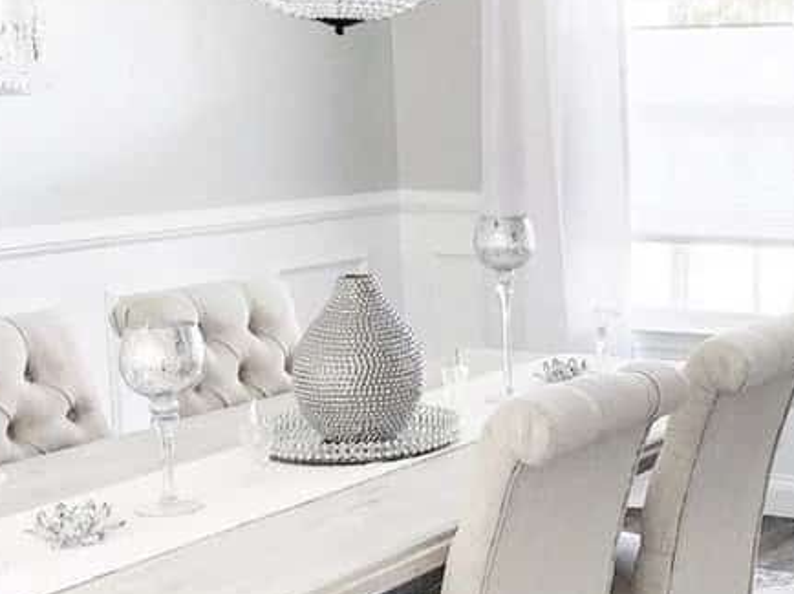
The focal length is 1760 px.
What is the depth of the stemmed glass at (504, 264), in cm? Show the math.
Edges: (507, 214), (507, 392)
Actual size: about 35.5 cm
Size in pixels = 392 - 214 = 178 px
Depth = focal length * actual size / size in pixels = 1760 * 35.5 / 178 = 351.0 cm
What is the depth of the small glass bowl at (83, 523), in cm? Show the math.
Edges: (30, 531), (124, 518)
Actual size: about 13.8 cm
Size in pixels = sqrt((124 - 30)^2 + (531 - 518)^2) = 95 px
Depth = focal length * actual size / size in pixels = 1760 * 13.8 / 95 = 255.7 cm
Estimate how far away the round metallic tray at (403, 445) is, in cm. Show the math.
Edges: (269, 442), (461, 431)
Actual size: about 33.3 cm
Size in pixels = sqrt((461 - 269)^2 + (442 - 431)^2) = 192 px
Depth = focal length * actual size / size in pixels = 1760 * 33.3 / 192 = 305.2 cm
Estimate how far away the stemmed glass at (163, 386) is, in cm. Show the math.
Edges: (161, 320), (161, 512)
Actual size: about 28.6 cm
Size in pixels = 512 - 320 = 192 px
Depth = focal length * actual size / size in pixels = 1760 * 28.6 / 192 = 262.2 cm
